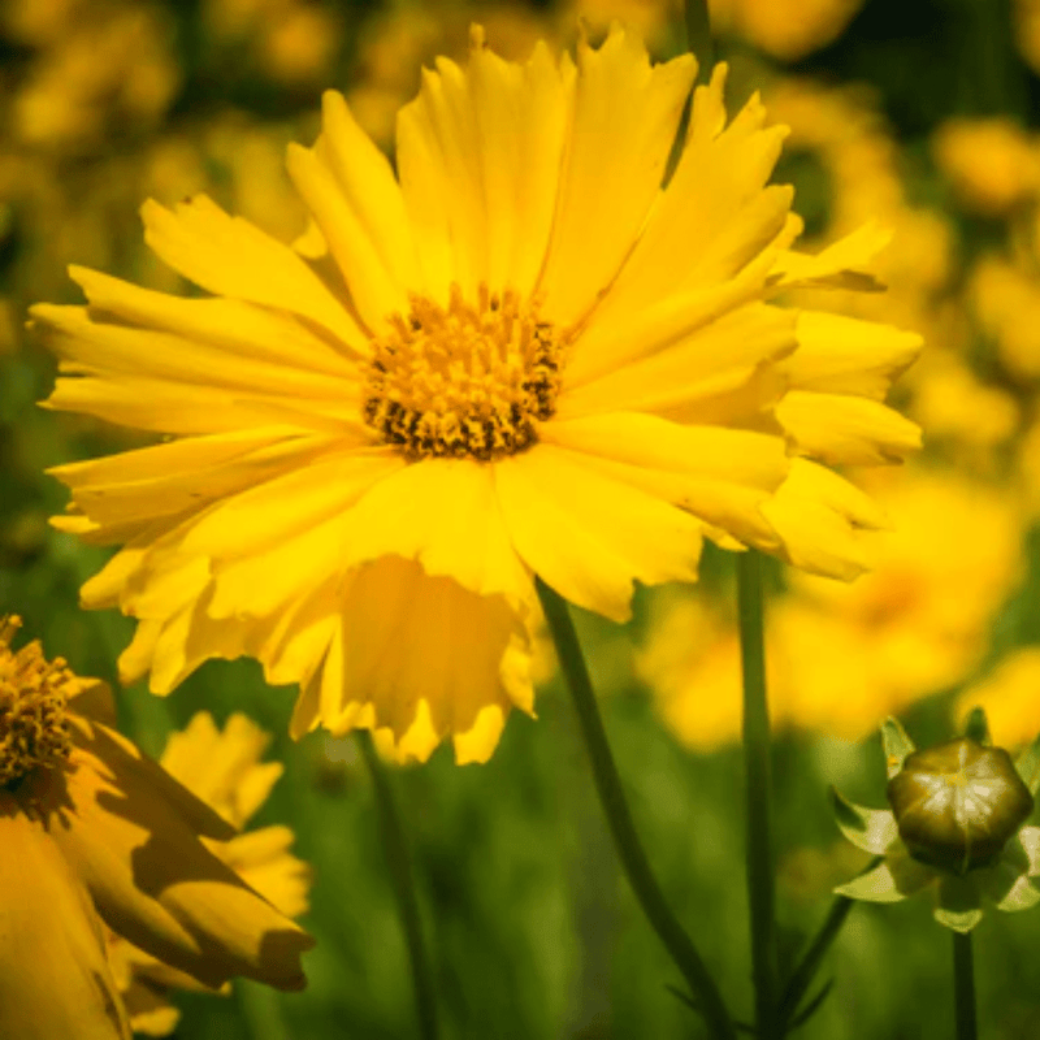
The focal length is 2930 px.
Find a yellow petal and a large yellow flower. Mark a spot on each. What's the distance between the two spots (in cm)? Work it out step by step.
Yellow petal: at (611, 165), depth ≈ 19.6 cm
Large yellow flower: at (469, 393), depth ≈ 20.2 cm
Gap across the image ≈ 1.8 cm
Depth gap = 20.2 - 19.6 = 0.6 cm
Straight-line distance = √(gap across the image² + depth gap²) = √(1.8² + 0.6²) = 1.9 cm
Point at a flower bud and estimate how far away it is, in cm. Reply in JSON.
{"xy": [958, 804], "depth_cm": 18.0}
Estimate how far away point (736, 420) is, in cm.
18.4
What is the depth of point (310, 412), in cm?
19.8
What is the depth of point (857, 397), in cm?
19.1
